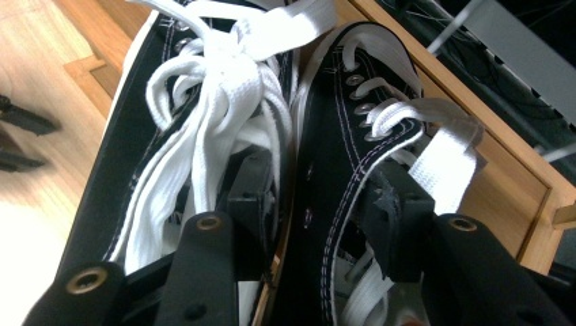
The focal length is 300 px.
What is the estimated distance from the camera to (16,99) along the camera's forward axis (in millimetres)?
335

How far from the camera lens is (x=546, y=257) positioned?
0.206 metres

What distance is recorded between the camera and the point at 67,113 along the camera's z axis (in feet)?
1.130

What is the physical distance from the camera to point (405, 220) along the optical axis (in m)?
0.075

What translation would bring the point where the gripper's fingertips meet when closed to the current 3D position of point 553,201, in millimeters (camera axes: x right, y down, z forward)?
(199, 24, 117)

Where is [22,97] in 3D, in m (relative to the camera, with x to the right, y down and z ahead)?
(-0.305, -0.075, 0.337)

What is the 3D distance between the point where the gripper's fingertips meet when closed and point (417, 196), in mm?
45

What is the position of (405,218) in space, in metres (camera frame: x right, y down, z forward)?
(0.030, 0.014, 0.074)

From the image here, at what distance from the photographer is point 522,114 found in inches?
61.71

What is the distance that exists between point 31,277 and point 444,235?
35.3 centimetres

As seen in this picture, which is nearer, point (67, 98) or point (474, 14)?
point (67, 98)

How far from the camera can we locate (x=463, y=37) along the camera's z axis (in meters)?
1.553

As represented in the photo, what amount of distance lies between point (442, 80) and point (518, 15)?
1.531m

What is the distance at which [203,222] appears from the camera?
7.2cm

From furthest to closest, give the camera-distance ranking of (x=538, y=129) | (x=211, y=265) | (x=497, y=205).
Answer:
(x=538, y=129) → (x=497, y=205) → (x=211, y=265)

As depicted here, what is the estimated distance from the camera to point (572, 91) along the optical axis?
138.8 cm

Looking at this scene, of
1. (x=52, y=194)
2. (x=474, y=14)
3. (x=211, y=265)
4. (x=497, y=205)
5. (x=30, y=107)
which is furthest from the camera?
(x=474, y=14)

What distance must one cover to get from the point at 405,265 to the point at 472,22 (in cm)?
162.9

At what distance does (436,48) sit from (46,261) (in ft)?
5.395

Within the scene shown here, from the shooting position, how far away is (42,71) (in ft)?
1.171

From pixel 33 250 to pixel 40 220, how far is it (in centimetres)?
2.9

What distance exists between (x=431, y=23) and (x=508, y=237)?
5.332 feet

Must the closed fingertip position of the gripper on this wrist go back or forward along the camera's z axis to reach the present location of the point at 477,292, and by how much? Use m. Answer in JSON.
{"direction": "back", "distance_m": 0.060}

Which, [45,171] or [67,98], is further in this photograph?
[67,98]

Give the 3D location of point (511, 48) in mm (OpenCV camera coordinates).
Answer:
(1027, -525, 1343)

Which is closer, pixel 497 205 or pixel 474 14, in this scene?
pixel 497 205

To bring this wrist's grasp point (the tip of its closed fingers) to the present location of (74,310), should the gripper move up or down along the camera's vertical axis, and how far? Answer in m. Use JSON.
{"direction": "down", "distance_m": 0.018}
